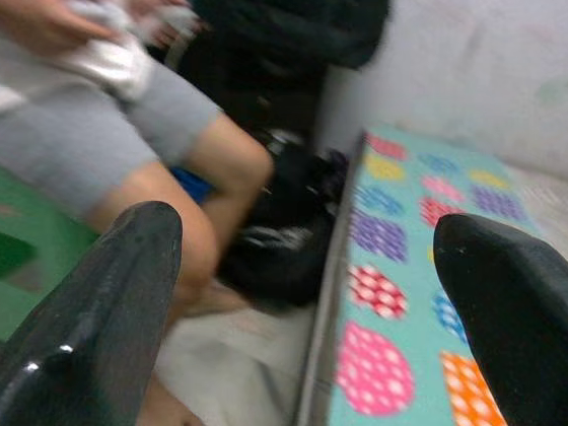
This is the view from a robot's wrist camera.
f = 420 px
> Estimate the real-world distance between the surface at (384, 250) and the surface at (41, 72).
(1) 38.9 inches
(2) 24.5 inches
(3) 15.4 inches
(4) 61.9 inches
2
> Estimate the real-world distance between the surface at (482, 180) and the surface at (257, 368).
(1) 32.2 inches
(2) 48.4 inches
1
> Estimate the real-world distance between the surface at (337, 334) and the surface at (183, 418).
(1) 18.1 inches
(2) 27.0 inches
1
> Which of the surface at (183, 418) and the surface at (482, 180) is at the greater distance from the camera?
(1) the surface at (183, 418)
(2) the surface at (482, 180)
2
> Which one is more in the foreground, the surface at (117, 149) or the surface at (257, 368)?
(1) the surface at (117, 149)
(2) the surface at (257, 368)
1
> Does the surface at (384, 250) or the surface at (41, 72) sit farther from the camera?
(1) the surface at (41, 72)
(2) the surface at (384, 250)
2
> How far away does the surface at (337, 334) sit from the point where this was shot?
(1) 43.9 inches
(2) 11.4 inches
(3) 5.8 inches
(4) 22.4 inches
4
